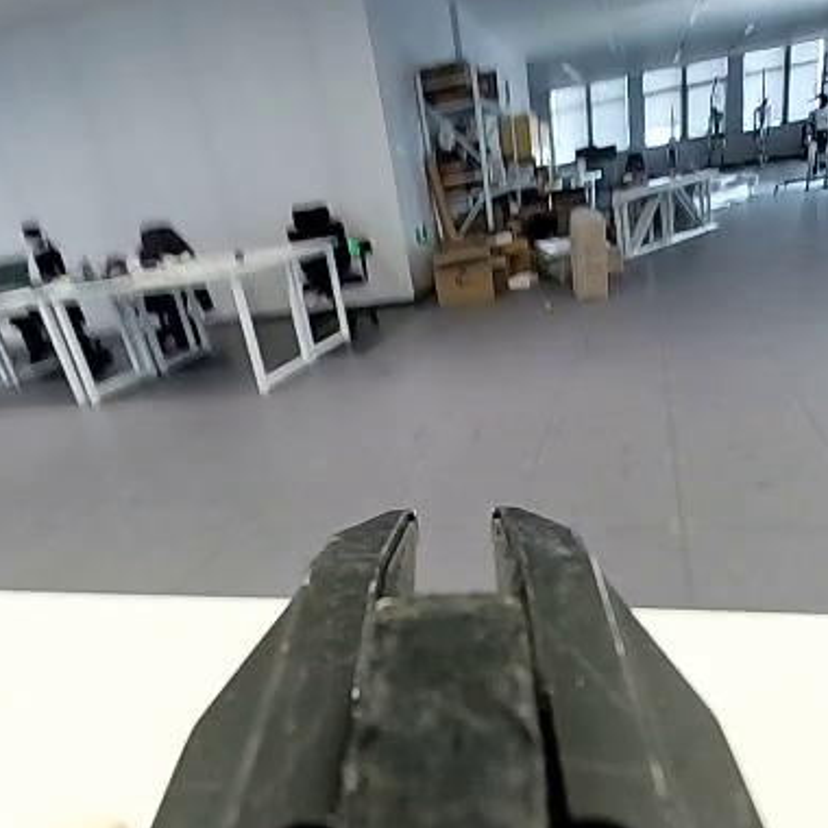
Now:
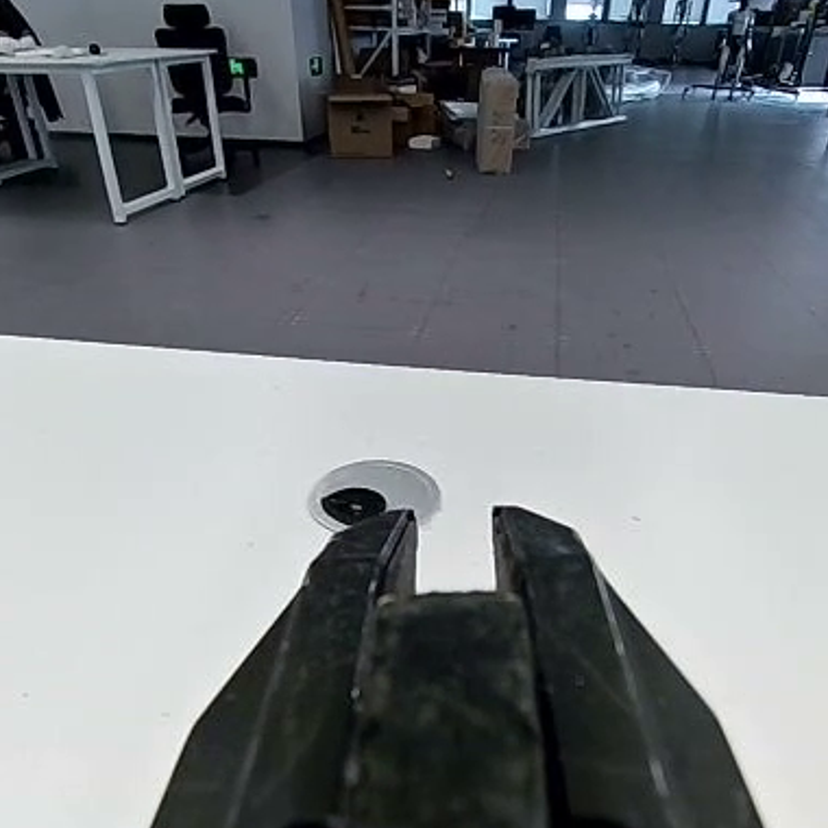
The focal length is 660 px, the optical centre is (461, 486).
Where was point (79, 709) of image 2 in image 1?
out of view
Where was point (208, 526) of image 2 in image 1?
hidden
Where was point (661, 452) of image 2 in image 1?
[774, 711]
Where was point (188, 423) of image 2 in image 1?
hidden
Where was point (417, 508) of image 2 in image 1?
hidden
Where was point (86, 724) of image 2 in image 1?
out of view
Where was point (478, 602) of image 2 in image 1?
on the gripper
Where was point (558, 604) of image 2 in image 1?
on the gripper
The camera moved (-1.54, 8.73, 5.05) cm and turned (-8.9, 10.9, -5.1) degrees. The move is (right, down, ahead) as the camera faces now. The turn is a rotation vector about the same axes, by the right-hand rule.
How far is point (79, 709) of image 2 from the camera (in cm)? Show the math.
In image 1: out of view, so can't triangulate
Estimated depth ~ 19.8 cm
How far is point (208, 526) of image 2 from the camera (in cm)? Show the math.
In image 1: hidden, so can't triangulate
Estimated depth ~ 27.2 cm
